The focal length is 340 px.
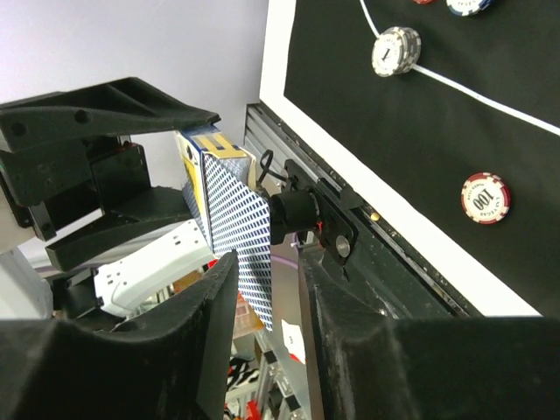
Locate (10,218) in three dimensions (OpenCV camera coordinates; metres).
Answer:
(-0.173, 0.004, 0.215)

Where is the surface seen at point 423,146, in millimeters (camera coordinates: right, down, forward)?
(137, -63, 331)

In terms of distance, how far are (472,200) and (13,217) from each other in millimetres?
340

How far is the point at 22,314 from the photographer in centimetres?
38.8

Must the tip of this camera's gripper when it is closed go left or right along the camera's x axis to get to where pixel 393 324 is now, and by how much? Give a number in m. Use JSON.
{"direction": "right", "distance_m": 0.017}

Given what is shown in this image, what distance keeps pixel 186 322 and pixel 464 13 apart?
30.0 cm

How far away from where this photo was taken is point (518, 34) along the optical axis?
24.0 cm

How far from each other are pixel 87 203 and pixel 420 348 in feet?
0.897

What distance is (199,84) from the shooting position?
63.3cm

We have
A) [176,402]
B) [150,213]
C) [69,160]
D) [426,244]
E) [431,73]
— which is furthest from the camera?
[426,244]

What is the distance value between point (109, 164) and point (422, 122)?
278mm

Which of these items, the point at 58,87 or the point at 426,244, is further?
the point at 58,87

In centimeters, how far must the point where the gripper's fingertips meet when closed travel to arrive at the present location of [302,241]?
44.6

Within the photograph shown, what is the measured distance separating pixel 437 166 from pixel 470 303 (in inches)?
5.18

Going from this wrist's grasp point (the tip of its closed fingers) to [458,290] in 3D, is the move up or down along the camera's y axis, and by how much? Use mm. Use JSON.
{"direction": "down", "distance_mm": 57}

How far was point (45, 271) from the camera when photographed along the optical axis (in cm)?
60.1

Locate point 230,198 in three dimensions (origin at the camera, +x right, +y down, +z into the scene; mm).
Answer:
(-25, -7, 164)

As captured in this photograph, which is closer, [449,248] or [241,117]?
[449,248]

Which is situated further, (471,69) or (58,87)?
(58,87)

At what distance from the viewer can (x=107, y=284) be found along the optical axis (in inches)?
17.64

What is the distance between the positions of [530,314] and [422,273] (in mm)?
116

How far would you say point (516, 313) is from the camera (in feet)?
0.915

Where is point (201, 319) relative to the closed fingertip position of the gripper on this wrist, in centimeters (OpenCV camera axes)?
(-1.3, 0.5, -6.9)

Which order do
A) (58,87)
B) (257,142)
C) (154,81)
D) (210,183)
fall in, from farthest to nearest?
(257,142), (154,81), (58,87), (210,183)

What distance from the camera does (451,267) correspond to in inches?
12.94

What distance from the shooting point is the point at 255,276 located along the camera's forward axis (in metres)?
0.159

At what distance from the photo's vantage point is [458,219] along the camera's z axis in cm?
31.2
